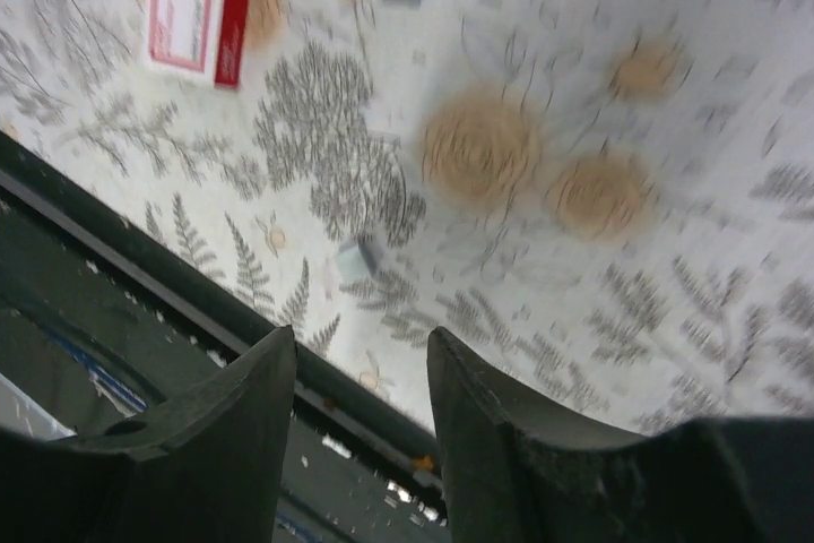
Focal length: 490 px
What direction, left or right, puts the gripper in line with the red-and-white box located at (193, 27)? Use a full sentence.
With the gripper as reference, the red-and-white box located at (193, 27) sits to the left.
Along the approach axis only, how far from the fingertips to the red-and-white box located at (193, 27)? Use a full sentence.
Along the gripper's pointing direction, the red-and-white box located at (193, 27) lies ahead of the fingertips by 10.8 centimeters.
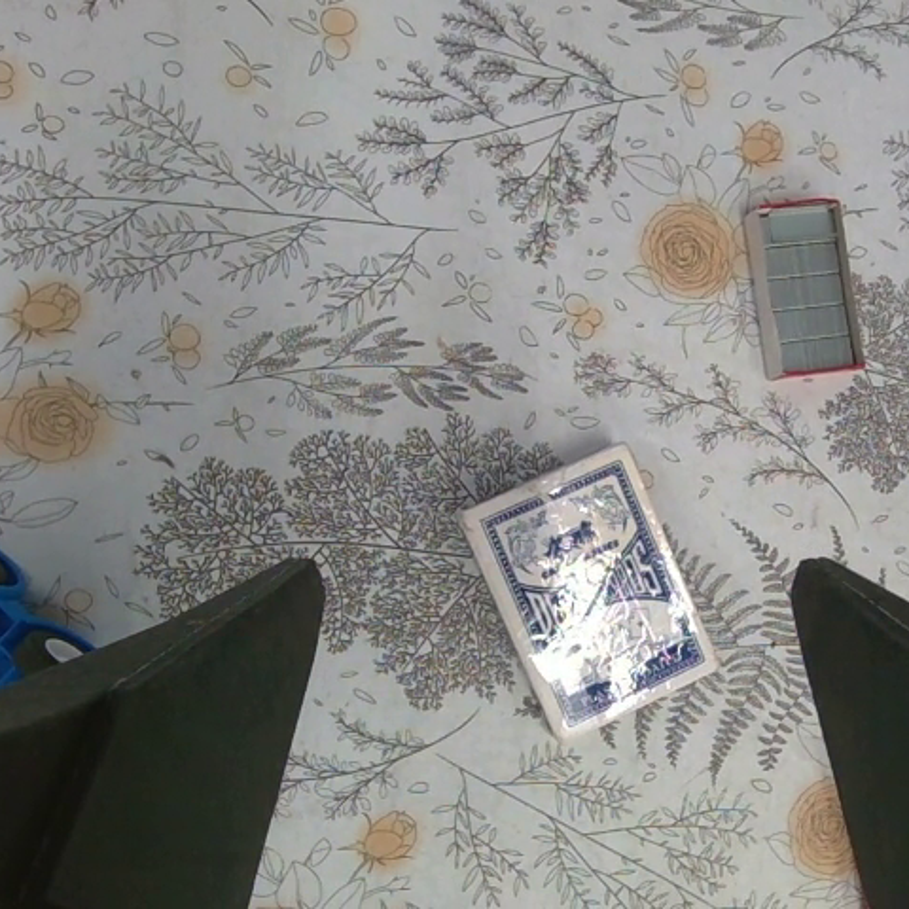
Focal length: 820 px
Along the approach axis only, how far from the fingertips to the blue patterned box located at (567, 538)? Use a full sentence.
Along the gripper's pointing direction, the blue patterned box located at (567, 538) lies ahead of the fingertips by 8.4 centimeters.
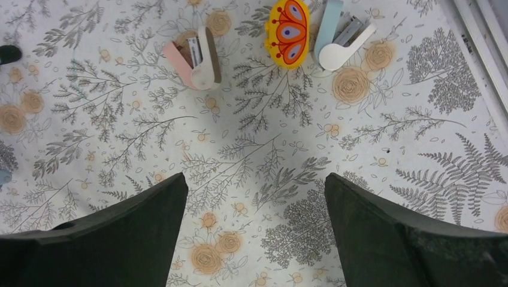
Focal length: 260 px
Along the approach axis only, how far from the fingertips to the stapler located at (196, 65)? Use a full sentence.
Along the gripper's pointing direction, the stapler located at (196, 65) lies ahead of the fingertips by 15.9 centimeters.
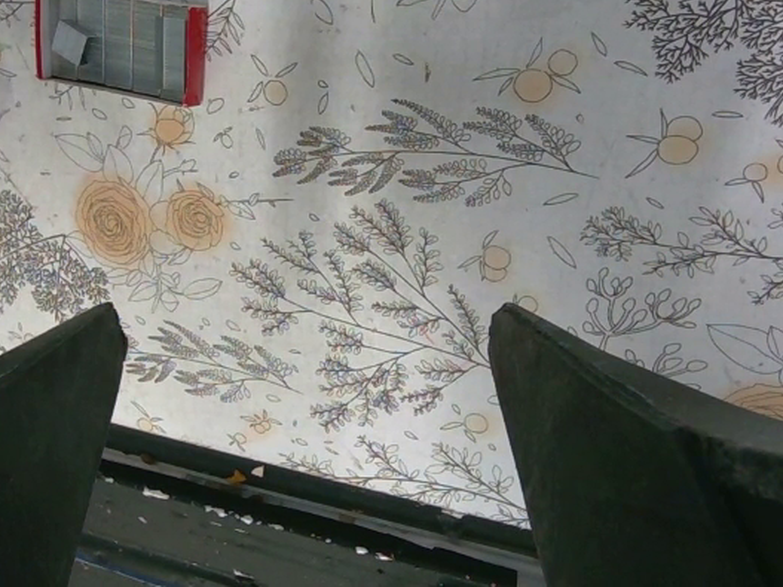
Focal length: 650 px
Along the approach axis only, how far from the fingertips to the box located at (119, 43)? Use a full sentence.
Along the gripper's pointing direction, the box located at (119, 43) lies ahead of the fingertips by 13.0 centimeters.
